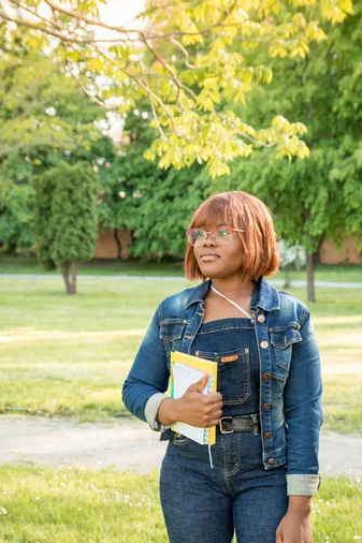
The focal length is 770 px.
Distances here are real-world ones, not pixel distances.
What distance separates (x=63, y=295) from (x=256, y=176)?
7.15 metres

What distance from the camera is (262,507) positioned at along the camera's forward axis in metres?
2.19

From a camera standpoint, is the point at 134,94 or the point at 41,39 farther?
the point at 41,39

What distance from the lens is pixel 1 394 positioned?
8.61 metres

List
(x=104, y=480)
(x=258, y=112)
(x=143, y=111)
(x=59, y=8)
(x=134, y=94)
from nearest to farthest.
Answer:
(x=104, y=480), (x=59, y=8), (x=134, y=94), (x=258, y=112), (x=143, y=111)

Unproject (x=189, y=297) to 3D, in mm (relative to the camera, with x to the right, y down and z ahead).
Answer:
(27, 82, 2398)

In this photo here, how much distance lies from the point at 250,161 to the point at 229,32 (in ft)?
47.6

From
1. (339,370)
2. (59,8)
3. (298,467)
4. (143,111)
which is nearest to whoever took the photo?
(298,467)

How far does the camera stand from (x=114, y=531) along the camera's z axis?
446cm

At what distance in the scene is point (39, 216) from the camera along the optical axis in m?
24.8

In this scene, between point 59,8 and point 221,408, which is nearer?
point 221,408

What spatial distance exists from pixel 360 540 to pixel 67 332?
36.2ft

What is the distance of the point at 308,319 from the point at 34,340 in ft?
38.0

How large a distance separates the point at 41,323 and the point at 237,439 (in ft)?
47.5

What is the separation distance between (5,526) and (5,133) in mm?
17864

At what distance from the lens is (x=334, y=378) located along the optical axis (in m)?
9.70

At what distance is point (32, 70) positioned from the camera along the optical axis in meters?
20.2

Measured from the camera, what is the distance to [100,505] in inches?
193

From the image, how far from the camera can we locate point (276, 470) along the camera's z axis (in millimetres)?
2251

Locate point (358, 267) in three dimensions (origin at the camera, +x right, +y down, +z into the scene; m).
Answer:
(9.36, -0.20, 40.52)

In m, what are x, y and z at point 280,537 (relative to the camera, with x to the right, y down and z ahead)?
(0.28, 0.75, 2.15)

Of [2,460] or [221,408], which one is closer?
[221,408]

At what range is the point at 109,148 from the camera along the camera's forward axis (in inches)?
1770
